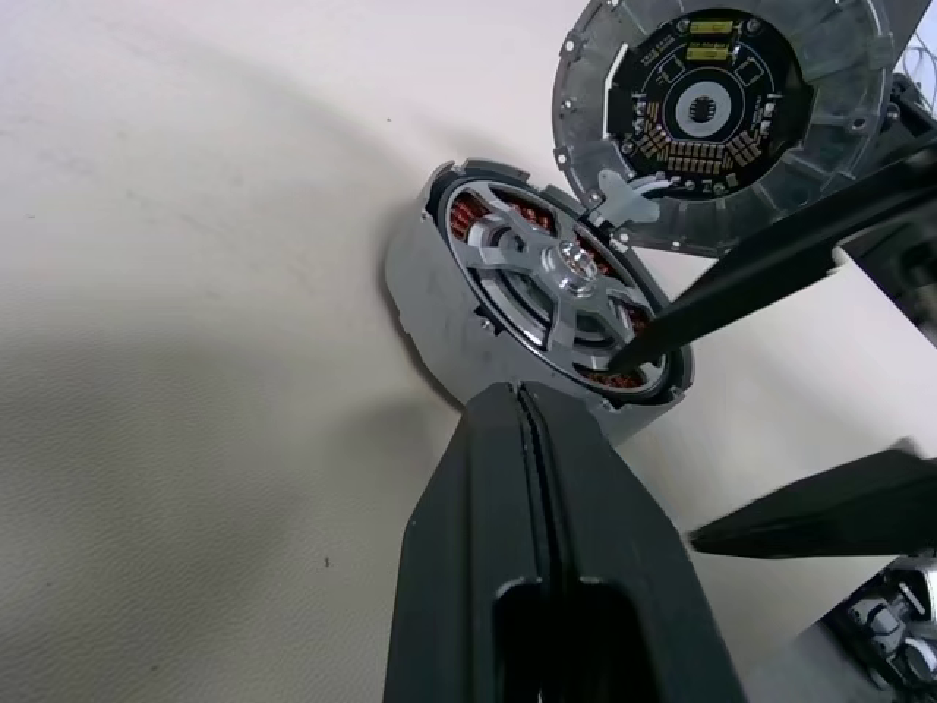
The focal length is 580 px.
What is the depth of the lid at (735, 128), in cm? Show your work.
Real span ≈ 8.2 cm
Opposite edges: (554, 128), (879, 128)
Apparent span = 879 - 554 = 325 px
Distance = focal length × real span / apparent span = 580 × 8.2 / 325 = 14.6 cm
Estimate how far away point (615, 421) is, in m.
0.15
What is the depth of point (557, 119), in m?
0.17
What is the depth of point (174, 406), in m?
0.11
